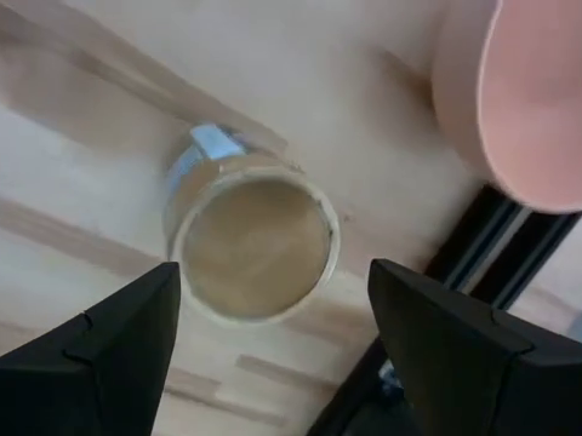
Looking at the image, does the pink bowl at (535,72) sit to the right of the end effector?
Yes.
Find how much the pink bowl is above or below the end effector axis, per the wrist camera. Roughly is fine. Tell me briefly.
Should be 5 cm up.
How far ahead along the tool axis is the pink bowl from the TCP? Roughly is fine. Tell me briefly.
Approx. 16 cm.
